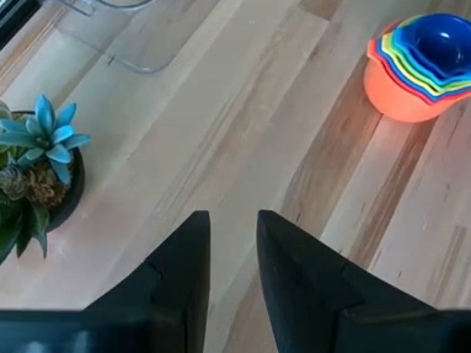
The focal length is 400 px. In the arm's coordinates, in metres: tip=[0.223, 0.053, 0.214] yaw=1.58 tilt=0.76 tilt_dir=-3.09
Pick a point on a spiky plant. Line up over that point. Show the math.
Spiky plant: pixel (3, 220)
Going straight down, the gripper lands at: (225, 299)
Error right in the picture ≈ -0.142 m
Error up in the picture ≈ 0.039 m
Picture right, in the arm's axes = (cos(yaw), sin(yaw)) = (cos(1.58), sin(1.58)) = (-0.009, 1.000)
Picture up, in the arm's axes = (-sin(yaw), cos(yaw)) = (-1.000, -0.009)
Move = error right × picture right + error up × picture up = -0.142 × (-0.009, 1.000) + 0.039 × (-1.000, -0.009) = (-0.038, -0.142) m
Target = tip + move = (0.223, 0.053) + (-0.038, -0.142) = (0.185, -0.089) m
Distance to move = √((-0.038)² + (-0.142)²) = 0.147 m
Lined up before moving (within 0.02 m)? 0.147 ≥ 0.02, so no
